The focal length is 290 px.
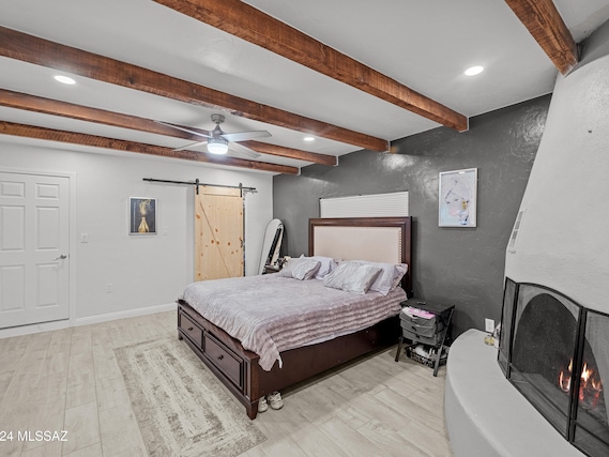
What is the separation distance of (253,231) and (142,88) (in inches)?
157

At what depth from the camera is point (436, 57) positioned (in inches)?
74.3

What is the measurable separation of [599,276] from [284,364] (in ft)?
6.86

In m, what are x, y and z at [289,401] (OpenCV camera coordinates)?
(-0.12, 1.42, 2.41)

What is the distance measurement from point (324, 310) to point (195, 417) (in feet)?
4.22

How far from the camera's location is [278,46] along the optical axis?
155 cm

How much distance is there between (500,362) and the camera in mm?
1990

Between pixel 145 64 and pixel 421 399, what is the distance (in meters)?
3.25

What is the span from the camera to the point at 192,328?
328 cm

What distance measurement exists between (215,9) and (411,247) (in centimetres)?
304

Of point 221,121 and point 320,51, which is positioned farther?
point 221,121

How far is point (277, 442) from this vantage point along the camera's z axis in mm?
1957

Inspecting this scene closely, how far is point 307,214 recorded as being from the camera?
5.37 meters

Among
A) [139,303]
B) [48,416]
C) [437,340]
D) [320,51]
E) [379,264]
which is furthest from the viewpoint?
[139,303]

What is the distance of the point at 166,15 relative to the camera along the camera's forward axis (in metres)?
1.55

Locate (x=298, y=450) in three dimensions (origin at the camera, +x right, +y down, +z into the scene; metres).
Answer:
(-0.04, 1.42, 1.88)

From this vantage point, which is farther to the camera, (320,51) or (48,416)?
(48,416)

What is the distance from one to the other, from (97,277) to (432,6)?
16.6ft

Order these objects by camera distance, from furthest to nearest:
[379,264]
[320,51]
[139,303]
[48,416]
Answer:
[139,303] → [379,264] → [48,416] → [320,51]

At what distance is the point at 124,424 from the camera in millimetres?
2155

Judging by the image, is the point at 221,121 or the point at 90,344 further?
the point at 90,344

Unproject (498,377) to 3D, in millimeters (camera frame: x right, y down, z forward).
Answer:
(1254, 961, 1837)

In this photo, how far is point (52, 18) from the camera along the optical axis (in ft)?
5.27
